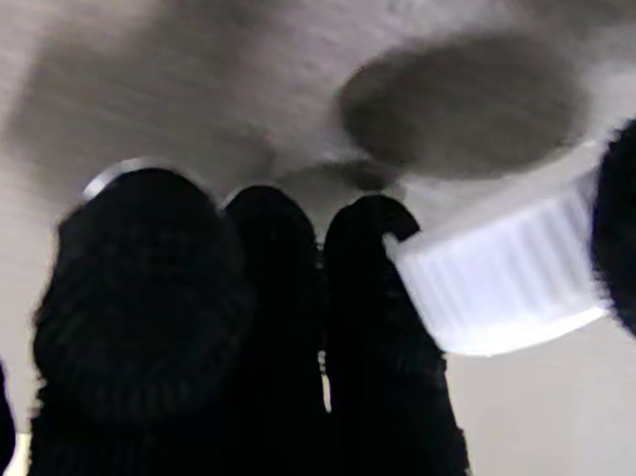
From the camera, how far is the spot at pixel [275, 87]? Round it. 10 cm.
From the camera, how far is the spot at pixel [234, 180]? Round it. 12 cm.
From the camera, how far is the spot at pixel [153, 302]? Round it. 6 cm.
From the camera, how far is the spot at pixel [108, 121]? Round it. 10 cm.
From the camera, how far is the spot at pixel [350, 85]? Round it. 10 cm.
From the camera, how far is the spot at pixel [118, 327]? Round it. 6 cm.
